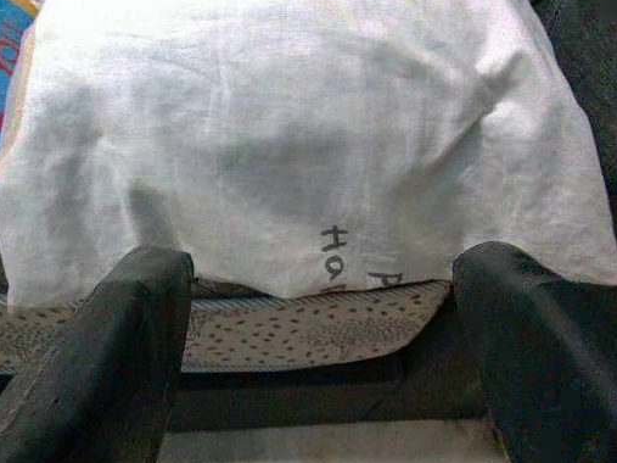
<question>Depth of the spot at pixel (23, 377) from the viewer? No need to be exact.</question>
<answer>59 mm</answer>
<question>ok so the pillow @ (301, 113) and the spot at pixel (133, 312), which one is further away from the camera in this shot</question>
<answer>the pillow @ (301, 113)</answer>
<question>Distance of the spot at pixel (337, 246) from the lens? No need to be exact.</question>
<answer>306 mm</answer>
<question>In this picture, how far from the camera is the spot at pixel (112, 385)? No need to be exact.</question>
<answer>61 mm</answer>
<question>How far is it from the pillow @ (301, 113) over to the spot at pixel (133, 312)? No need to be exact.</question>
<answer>203 mm</answer>
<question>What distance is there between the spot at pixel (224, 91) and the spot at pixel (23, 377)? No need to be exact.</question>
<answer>212 mm</answer>
